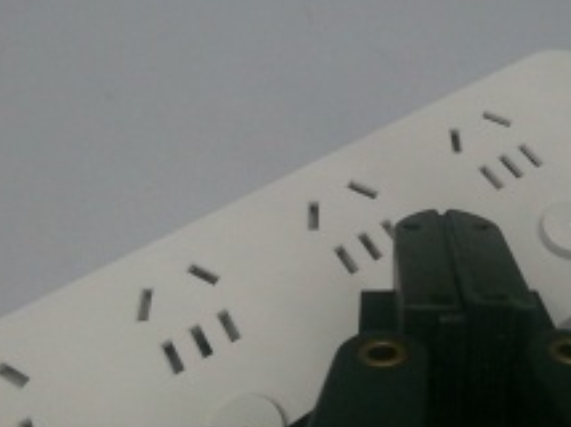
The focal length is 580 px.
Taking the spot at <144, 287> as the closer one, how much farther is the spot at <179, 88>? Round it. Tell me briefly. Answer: Estimated 8 cm.
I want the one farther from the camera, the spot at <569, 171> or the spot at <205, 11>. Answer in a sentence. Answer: The spot at <205, 11>, it's more distant.
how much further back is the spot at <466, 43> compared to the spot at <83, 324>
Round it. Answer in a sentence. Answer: The spot at <466, 43> sits 8 cm further back.
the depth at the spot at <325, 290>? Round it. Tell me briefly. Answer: Somewhere near 13 cm.
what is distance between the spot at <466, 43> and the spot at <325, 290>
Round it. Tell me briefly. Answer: About 13 cm apart.
